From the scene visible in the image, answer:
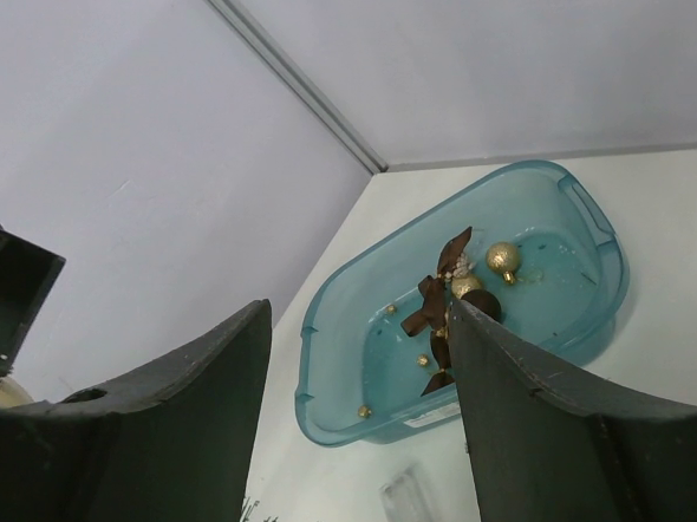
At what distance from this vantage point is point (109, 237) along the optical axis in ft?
2.29

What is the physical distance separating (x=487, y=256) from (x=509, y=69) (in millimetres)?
226

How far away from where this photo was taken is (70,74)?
64.7 centimetres

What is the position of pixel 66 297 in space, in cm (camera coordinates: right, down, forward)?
(-41.1, 5.3, 68.1)

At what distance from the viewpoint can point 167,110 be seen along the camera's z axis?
71.8 cm

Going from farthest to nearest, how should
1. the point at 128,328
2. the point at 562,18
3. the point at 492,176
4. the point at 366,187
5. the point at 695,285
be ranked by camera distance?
1. the point at 366,187
2. the point at 128,328
3. the point at 492,176
4. the point at 562,18
5. the point at 695,285

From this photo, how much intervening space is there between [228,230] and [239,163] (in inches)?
4.55

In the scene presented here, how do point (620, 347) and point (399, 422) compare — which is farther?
point (399, 422)

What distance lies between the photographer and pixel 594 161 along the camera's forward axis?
54.4 cm

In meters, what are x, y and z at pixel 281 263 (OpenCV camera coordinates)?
(-0.122, 0.005, 0.852)

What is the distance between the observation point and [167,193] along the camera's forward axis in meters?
0.73

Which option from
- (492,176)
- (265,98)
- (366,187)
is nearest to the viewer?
(492,176)

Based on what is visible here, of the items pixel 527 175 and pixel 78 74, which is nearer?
pixel 527 175

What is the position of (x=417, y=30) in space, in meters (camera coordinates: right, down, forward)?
(0.086, -0.287, 0.567)

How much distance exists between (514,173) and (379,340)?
271mm

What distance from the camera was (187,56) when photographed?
2.366 ft

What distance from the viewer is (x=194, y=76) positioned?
73.0 cm

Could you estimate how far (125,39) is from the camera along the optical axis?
0.68m

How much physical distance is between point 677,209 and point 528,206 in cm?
14.4

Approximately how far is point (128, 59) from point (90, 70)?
5.4 centimetres

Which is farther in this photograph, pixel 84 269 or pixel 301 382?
pixel 84 269

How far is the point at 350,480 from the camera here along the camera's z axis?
0.51 meters

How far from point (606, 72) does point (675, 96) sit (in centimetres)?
7.0
